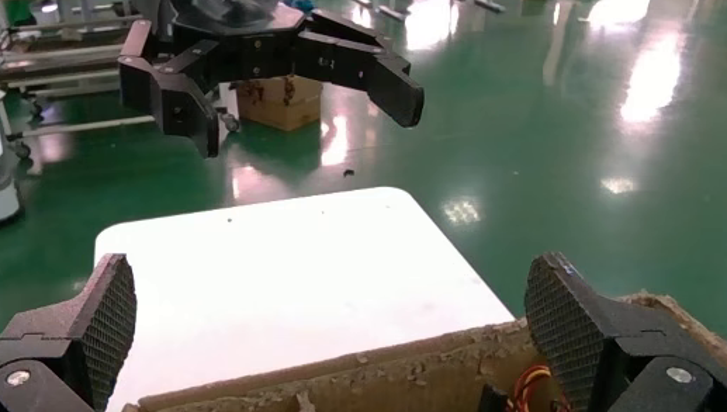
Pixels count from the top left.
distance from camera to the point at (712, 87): 361 cm
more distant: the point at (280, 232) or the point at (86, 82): the point at (86, 82)
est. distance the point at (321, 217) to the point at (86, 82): 246 cm
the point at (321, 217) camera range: 108 cm
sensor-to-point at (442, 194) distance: 257 cm
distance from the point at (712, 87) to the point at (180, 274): 353 cm
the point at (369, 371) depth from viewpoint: 42 cm
